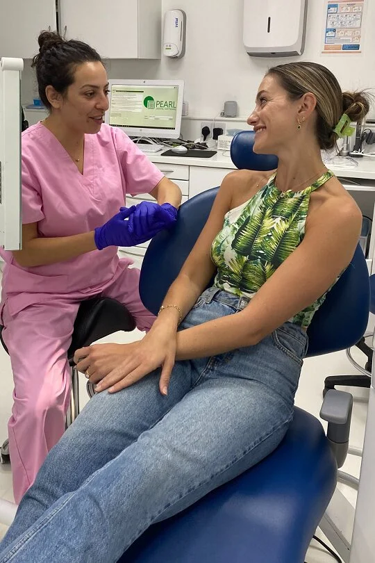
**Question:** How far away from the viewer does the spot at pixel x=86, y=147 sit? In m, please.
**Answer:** about 2.90m

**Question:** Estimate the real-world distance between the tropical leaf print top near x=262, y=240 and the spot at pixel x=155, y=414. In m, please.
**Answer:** about 0.59m

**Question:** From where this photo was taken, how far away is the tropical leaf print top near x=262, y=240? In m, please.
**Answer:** about 2.45m

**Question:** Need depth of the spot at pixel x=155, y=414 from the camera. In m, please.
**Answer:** about 2.30m

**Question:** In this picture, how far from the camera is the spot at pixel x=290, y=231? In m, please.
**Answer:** about 2.41m

